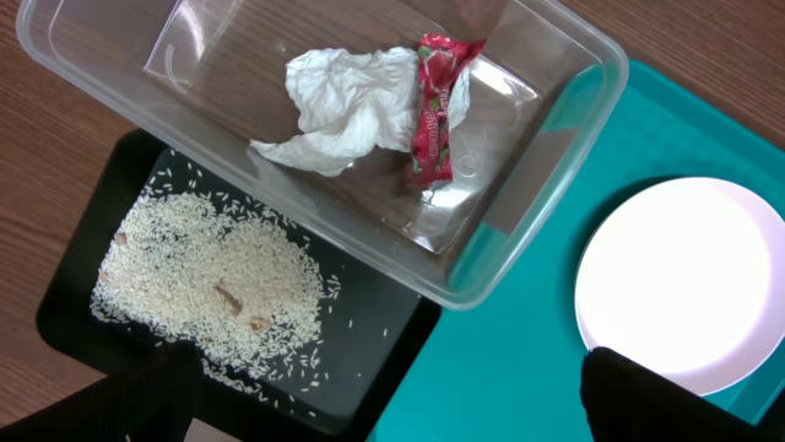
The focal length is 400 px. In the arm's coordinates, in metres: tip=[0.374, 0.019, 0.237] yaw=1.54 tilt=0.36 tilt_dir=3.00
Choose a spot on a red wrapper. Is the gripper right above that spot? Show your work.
Red wrapper: at (445, 53)
Spot straight below the gripper: (383, 251)
Offset right in the picture ≈ 0.047 m
Offset up in the picture ≈ 0.140 m
Picture right, in the arm's axes = (cos(yaw), sin(yaw)) = (cos(1.54), sin(1.54)) = (0.031, 1.000)
Picture up, in the arm's axes = (-sin(yaw), cos(yaw)) = (-1.000, 0.031)
Move = offset right · picture right + offset up · picture up = 0.047 · (0.031, 1.000) + 0.140 · (-1.000, 0.031) = (-0.139, 0.051) m
New position = tip + move = (0.374, 0.019) + (-0.139, 0.051) = (0.235, 0.070) m
Distance to move = √((-0.139)² + 0.051²) = 0.148 m
Lined up (within 0.02 m)? 0.148 ≥ 0.02, so no
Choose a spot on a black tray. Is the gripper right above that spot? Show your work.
Black tray: at (377, 302)
Spot straight below the gripper: (383, 251)
Offset right in the picture ≈ -0.004 m
Offset up in the picture ≈ -0.060 m
Picture right, in the arm's axes = (cos(yaw), sin(yaw)) = (cos(1.54), sin(1.54)) = (0.031, 1.000)
Picture up, in the arm's axes = (-sin(yaw), cos(yaw)) = (-1.000, 0.031)
Move = offset right · picture right + offset up · picture up = -0.004 · (0.031, 1.000) + (-0.060) · (-1.000, 0.031) = (0.060, -0.006) m
New position = tip + move = (0.374, 0.019) + (0.060, -0.006) = (0.434, 0.013) m
Distance to move = √(0.060² + (-0.006)²) = 0.060 m
Lined up (within 0.02 m)? 0.060 ≥ 0.02, so no
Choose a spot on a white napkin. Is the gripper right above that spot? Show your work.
White napkin: at (352, 91)
Spot straight below the gripper: (383, 251)
Offset right in the picture ≈ -0.021 m
Offset up in the picture ≈ 0.106 m
Picture right, in the arm's axes = (cos(yaw), sin(yaw)) = (cos(1.54), sin(1.54)) = (0.031, 1.000)
Picture up, in the arm's axes = (-sin(yaw), cos(yaw)) = (-1.000, 0.031)
Move = offset right · picture right + offset up · picture up = -0.021 · (0.031, 1.000) + 0.106 · (-1.000, 0.031) = (-0.107, -0.018) m
New position = tip + move = (0.374, 0.019) + (-0.107, -0.018) = (0.267, 0.001) m
Distance to move = √((-0.107)² + (-0.018)²) = 0.109 m
Lined up (within 0.02 m)? 0.109 ≥ 0.02, so no
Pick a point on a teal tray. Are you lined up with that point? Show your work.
Teal tray: at (488, 387)
Spot straight below the gripper: (383, 251)
Offset right in the picture ≈ 0.095 m
Offset up in the picture ≈ -0.138 m
Picture right, in the arm's axes = (cos(yaw), sin(yaw)) = (cos(1.54), sin(1.54)) = (0.031, 1.000)
Picture up, in the arm's axes = (-sin(yaw), cos(yaw)) = (-1.000, 0.031)
Move = offset right · picture right + offset up · picture up = 0.095 · (0.031, 1.000) + (-0.138) · (-1.000, 0.031) = (0.141, 0.091) m
New position = tip + move = (0.374, 0.019) + (0.141, 0.091) = (0.515, 0.110) m
Distance to move = √(0.141² + 0.091²) = 0.168 m
Lined up (within 0.02 m)? 0.168 ≥ 0.02, so no
